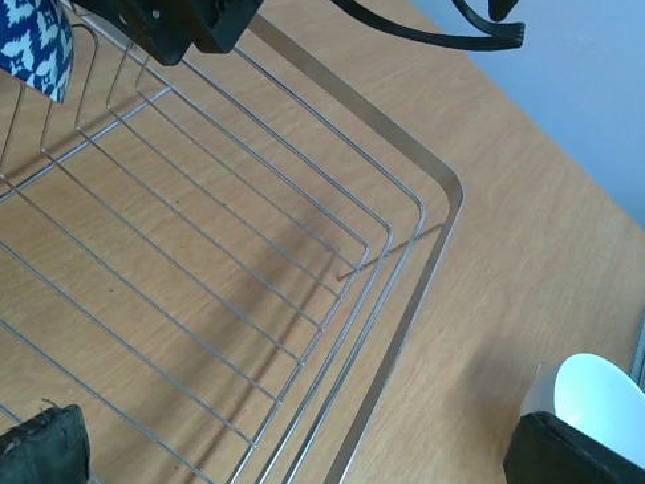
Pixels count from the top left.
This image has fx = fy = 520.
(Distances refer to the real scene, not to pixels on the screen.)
The straight-line distance between point (x=400, y=405) and point (x=5, y=259) is 27cm.
The camera's distance to point (x=5, y=259) comes out to 28cm.
In this image, the depth of point (x=209, y=194) is roughly 38cm.
A straight line from point (x=59, y=214) to point (x=209, y=194) would be 10cm long.
Going straight from point (x=390, y=52) to point (x=262, y=460) covers 50cm.
